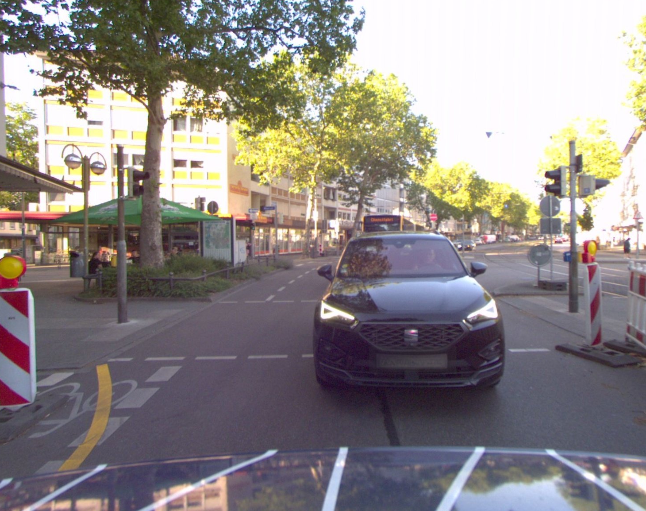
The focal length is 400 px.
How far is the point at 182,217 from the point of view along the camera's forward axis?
1443 cm

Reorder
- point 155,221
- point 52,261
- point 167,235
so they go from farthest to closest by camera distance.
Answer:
point 167,235
point 52,261
point 155,221

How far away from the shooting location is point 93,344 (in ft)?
22.6

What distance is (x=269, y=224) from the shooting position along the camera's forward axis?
3767 cm

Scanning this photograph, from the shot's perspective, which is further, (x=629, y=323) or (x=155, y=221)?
(x=155, y=221)

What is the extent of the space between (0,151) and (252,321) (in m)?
14.3

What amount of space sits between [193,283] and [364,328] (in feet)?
26.4

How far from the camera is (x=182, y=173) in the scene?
1249 inches

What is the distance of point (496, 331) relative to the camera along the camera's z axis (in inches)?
142

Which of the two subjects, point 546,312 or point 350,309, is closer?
point 350,309

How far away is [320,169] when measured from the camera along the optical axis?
33.7m

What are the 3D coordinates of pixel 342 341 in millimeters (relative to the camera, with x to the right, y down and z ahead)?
(178, 758, 3595)

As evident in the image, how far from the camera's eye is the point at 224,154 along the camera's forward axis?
32.4 metres

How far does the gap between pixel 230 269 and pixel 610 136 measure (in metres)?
58.7

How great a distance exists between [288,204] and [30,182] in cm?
3315

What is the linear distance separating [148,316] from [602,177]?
5695 centimetres

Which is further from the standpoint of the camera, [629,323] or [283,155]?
[283,155]

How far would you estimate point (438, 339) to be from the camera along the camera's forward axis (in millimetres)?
3256

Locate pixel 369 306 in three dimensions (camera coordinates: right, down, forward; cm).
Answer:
(47, 50, 396)

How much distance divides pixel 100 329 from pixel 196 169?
85.1 ft

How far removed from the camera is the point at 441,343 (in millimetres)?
3190

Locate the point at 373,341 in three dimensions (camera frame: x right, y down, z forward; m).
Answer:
(0.43, 0.70, 3.33)

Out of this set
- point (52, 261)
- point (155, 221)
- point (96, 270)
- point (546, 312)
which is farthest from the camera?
point (52, 261)
